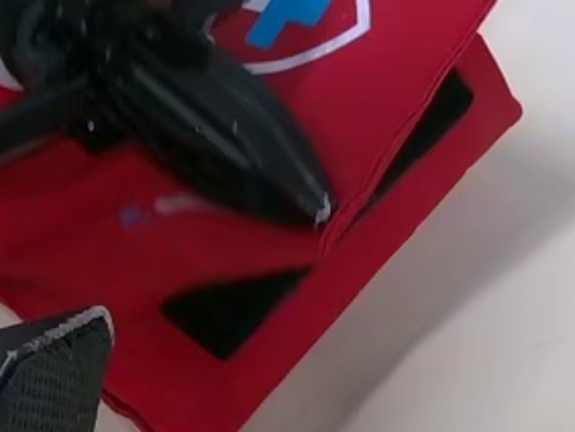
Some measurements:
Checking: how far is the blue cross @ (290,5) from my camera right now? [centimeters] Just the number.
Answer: 25.4
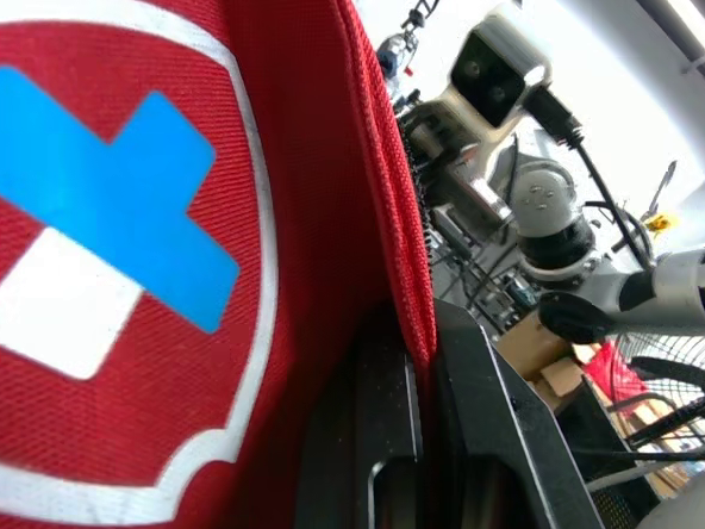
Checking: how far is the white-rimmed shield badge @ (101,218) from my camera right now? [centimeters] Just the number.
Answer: 6.4
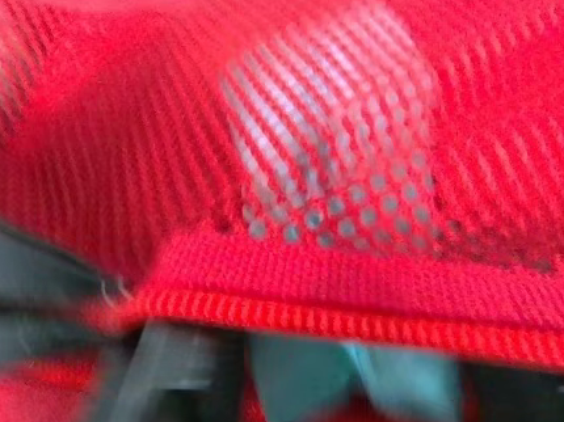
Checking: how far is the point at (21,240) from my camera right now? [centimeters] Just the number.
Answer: 6.9
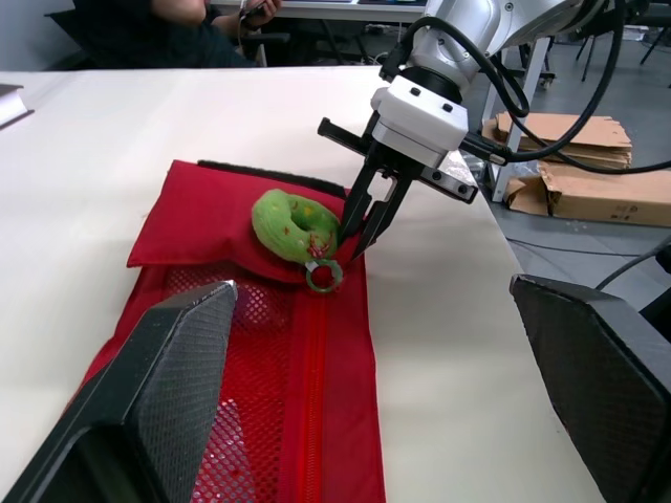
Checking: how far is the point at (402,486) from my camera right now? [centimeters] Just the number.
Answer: 20.9
